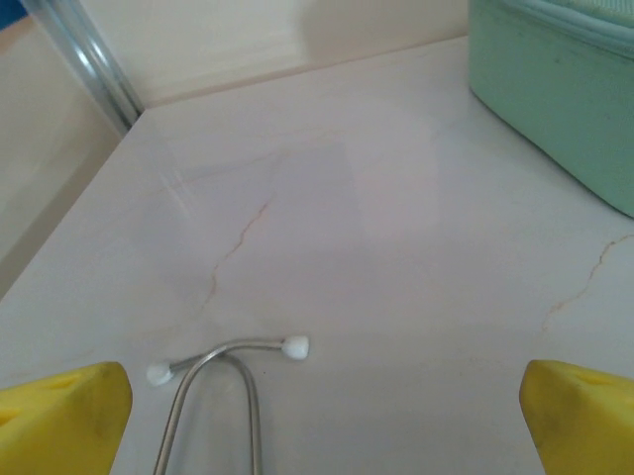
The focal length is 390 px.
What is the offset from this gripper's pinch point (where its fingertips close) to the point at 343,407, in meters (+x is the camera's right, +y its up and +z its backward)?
(0.010, -0.040, -0.077)

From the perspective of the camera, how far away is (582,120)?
200 millimetres

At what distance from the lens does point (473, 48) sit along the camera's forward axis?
0.942 feet

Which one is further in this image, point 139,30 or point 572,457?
point 139,30

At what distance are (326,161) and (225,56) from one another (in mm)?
260

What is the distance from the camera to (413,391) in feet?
0.55

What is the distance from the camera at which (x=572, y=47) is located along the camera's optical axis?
0.19 metres

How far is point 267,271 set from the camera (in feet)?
0.79

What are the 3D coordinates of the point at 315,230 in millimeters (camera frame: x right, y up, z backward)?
(-1, 4, -254)

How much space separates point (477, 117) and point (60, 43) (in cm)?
45.2

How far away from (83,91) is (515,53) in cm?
47.0

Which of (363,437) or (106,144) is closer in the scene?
(363,437)

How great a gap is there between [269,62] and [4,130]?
0.935 ft

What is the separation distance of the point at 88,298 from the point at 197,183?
0.12 meters

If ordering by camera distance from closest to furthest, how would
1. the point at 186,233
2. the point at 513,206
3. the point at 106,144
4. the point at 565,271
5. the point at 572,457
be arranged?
the point at 572,457, the point at 565,271, the point at 513,206, the point at 186,233, the point at 106,144

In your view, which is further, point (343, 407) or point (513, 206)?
point (513, 206)

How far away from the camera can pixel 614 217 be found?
0.663 feet

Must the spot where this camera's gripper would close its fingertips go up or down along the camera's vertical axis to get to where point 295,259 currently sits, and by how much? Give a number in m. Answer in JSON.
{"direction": "up", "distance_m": 0.021}

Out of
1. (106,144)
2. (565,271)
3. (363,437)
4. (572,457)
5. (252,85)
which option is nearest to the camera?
(572,457)

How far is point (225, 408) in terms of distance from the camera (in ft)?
0.60

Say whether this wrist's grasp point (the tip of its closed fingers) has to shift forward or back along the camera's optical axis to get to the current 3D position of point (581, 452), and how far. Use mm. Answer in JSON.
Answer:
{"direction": "back", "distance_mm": 20}

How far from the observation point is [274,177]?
0.31 meters

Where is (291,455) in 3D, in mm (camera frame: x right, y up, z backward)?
(-11, -92, -162)

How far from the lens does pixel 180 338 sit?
22.0 cm

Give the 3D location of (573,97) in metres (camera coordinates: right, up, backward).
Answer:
(0.133, 0.073, -0.201)

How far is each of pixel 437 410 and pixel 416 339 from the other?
0.03m

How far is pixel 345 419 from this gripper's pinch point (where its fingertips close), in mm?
86
